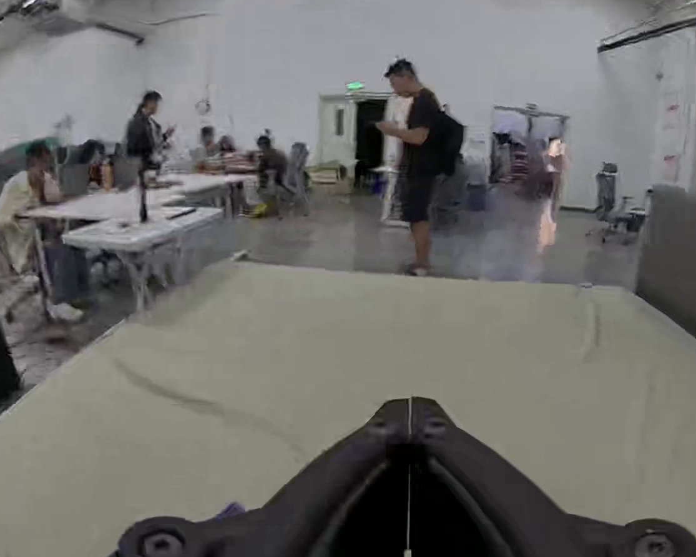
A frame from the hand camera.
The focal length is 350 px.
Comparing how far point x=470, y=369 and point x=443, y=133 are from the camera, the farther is point x=443, y=133.
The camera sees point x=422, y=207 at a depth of 2.40 m.
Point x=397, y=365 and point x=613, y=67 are 8.33 m apart.
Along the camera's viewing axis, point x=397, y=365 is 0.89 m out.
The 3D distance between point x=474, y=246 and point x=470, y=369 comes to 3.32 m.
